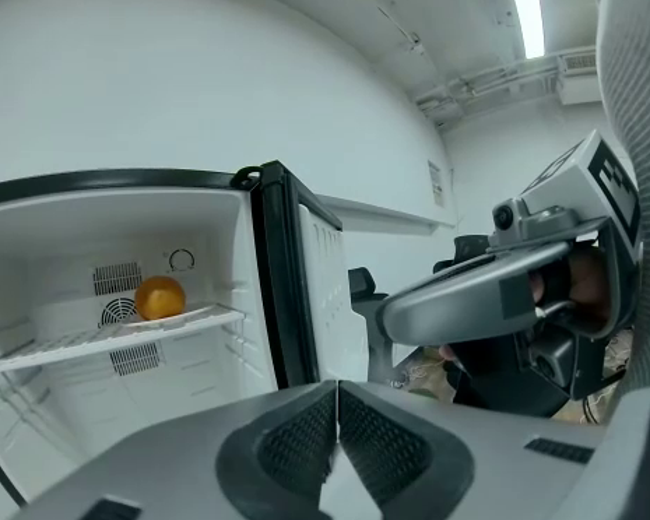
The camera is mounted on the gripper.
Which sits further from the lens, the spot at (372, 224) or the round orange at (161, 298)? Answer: That would be the spot at (372, 224).
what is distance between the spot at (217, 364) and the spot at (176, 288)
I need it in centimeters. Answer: About 21.7 centimeters apart.
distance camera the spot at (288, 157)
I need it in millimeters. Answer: Depth: 999 millimeters.
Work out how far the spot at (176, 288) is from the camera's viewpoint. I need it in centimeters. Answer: I'd estimate 25.4 centimeters.
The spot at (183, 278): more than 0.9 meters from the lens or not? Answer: nope
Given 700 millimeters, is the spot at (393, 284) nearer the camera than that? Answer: nope
